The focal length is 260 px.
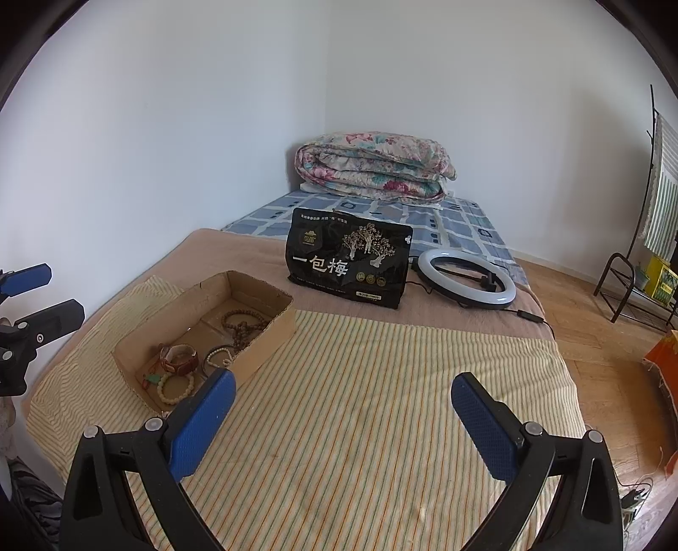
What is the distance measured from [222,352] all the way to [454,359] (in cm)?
35.5

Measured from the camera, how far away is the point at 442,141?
4.271 ft

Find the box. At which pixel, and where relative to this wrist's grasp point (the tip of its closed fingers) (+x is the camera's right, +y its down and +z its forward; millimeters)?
(271, 339), offset (-97, 26, 219)

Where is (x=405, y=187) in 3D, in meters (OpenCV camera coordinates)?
(0.293, -0.487, 1.093)

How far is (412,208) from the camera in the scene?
1.093m

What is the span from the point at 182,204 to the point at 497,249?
104.3 centimetres

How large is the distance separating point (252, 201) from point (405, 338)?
847 mm

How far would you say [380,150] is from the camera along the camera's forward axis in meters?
1.003

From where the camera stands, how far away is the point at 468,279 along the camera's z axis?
573 mm

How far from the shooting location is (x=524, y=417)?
0.905ft

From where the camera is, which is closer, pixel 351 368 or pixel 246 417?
pixel 246 417

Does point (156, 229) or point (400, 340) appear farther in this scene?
point (156, 229)

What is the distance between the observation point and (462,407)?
0.093m

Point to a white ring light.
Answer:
(466, 276)

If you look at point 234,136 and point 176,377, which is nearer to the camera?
point 176,377

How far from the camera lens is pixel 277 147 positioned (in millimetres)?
1020

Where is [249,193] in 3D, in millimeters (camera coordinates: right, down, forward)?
(-362, -398, 930)

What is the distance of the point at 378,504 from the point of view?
204 millimetres

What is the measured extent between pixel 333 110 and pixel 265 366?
1.615 meters
